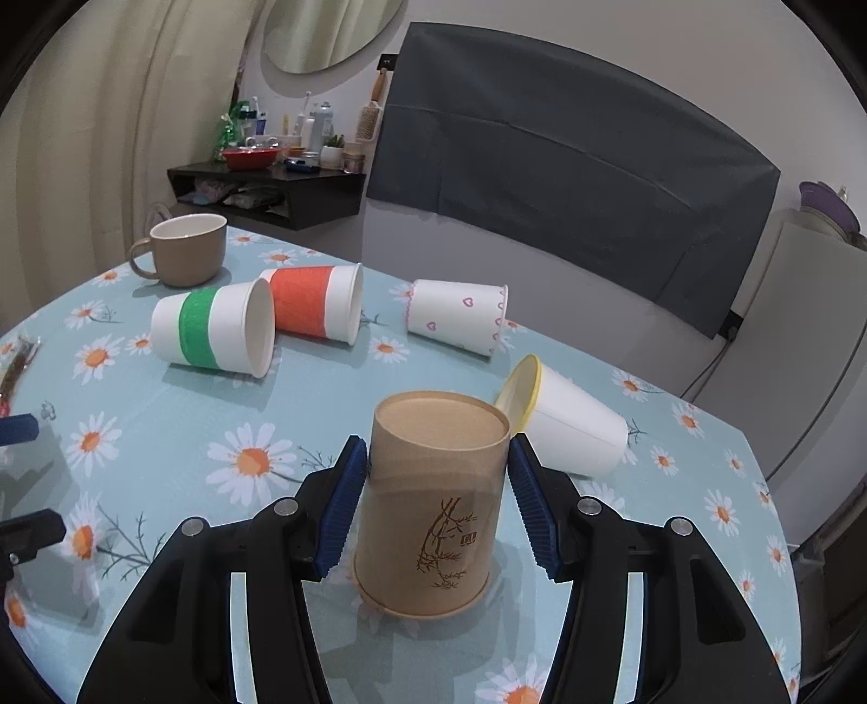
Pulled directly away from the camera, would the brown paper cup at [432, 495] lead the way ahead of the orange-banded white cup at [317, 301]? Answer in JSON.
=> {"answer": "no"}
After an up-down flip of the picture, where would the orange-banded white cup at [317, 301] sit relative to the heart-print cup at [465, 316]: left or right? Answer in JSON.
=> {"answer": "left"}
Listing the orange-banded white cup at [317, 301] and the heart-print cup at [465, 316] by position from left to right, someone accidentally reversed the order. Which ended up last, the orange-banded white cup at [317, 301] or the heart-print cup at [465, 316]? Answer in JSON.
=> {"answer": "the orange-banded white cup"}
